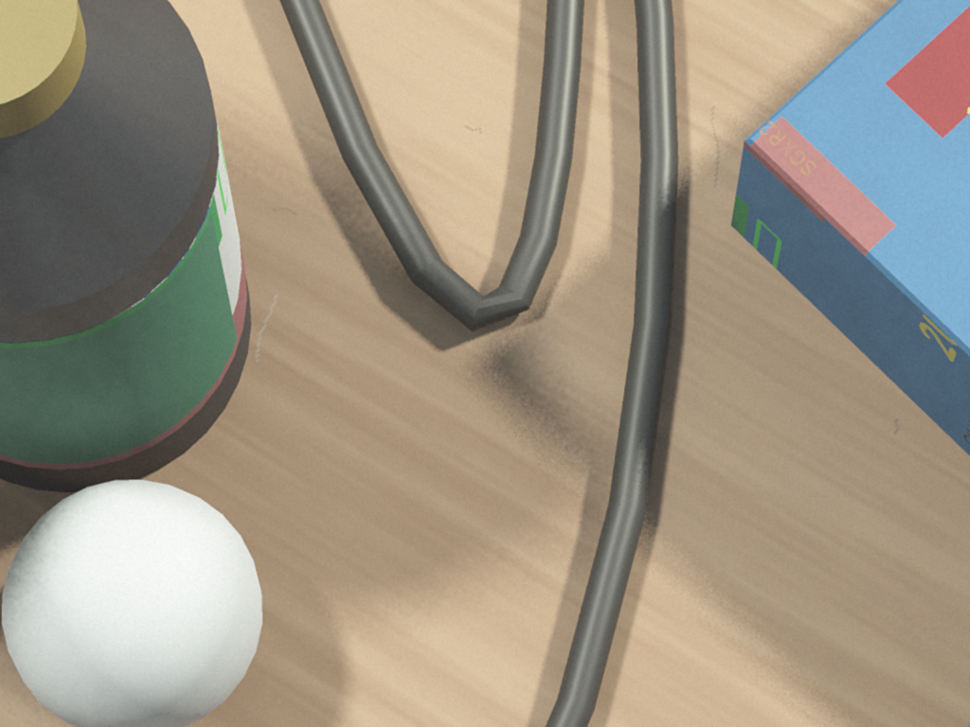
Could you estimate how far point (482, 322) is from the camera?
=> 72.2 centimeters
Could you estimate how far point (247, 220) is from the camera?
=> 73.3 centimeters
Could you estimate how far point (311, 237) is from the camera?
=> 73.2 centimeters
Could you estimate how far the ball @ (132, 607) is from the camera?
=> 66.6 centimeters
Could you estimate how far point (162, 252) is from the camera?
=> 62.8 centimeters
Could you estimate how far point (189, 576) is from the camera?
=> 67.0 centimeters
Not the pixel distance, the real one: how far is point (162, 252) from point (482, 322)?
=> 10.7 centimeters
